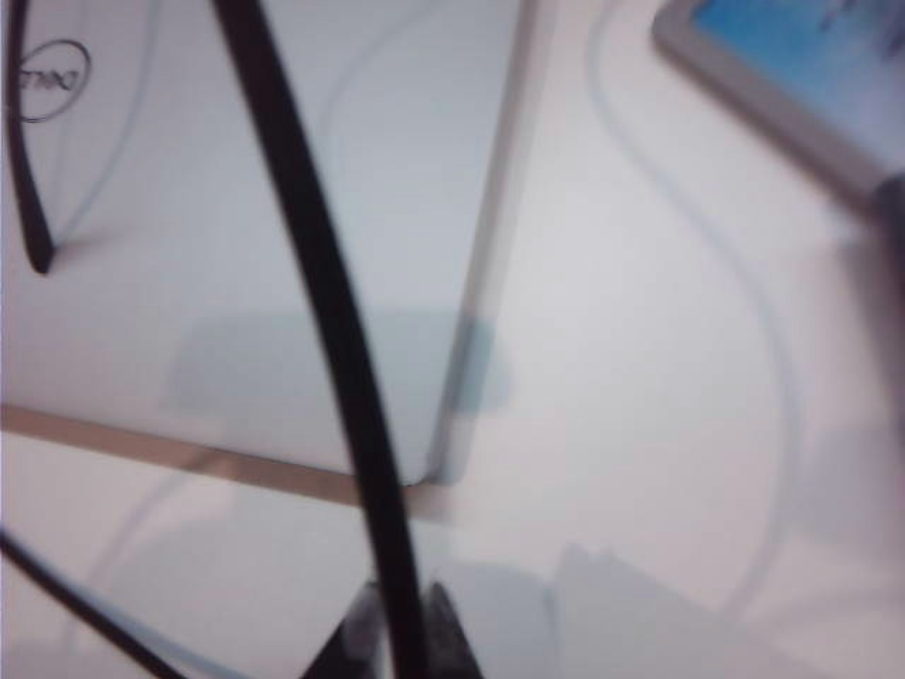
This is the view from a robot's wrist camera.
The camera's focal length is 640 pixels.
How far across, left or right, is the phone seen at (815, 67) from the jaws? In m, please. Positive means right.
0.094

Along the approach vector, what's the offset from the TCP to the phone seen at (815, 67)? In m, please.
0.111

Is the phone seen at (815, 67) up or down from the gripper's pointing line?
up

